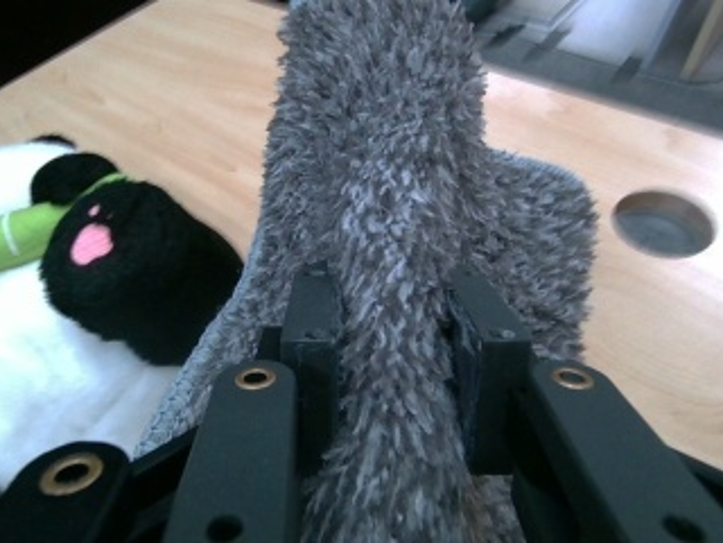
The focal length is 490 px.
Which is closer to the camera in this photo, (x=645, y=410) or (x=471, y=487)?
(x=471, y=487)

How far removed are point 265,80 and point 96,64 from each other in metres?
0.19

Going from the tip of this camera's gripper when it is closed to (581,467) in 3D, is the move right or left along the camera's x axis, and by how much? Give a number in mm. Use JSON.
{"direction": "right", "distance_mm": 19}

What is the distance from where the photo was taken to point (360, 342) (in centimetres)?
8.4

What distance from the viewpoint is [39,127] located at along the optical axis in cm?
41.1

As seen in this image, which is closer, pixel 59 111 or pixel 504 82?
pixel 504 82

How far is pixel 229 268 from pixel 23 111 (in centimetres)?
40.4

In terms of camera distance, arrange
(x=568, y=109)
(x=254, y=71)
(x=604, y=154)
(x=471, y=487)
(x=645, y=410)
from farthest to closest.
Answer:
(x=254, y=71) → (x=568, y=109) → (x=604, y=154) → (x=645, y=410) → (x=471, y=487)

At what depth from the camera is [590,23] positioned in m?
1.55

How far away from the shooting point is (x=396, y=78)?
11.9 centimetres

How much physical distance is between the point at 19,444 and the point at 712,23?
1617 millimetres

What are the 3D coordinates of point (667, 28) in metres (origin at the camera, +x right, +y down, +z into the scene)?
(0.834, -0.663, 1.359)

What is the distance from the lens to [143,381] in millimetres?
157

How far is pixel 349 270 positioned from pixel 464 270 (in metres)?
0.02

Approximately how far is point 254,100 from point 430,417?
14.49 inches

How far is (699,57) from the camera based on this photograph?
4.271 feet

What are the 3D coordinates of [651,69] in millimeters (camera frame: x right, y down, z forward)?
(804, -561, 1380)

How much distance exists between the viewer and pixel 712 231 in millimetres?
267

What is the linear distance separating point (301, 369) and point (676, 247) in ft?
0.86

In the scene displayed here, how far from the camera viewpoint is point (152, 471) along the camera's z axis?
0.204ft

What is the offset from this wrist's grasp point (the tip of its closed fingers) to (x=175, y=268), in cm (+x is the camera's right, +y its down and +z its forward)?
(-5.6, -0.7, 2.0)

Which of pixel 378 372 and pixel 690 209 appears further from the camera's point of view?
pixel 690 209

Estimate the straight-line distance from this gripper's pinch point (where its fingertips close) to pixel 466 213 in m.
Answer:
0.03

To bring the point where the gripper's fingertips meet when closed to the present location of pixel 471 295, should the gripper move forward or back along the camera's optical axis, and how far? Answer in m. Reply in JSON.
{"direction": "back", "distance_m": 0.025}

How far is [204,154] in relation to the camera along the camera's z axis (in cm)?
36.0

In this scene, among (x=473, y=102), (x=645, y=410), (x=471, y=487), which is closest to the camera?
(x=471, y=487)

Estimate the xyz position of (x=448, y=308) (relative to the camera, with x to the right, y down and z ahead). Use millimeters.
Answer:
(16, 7, 89)
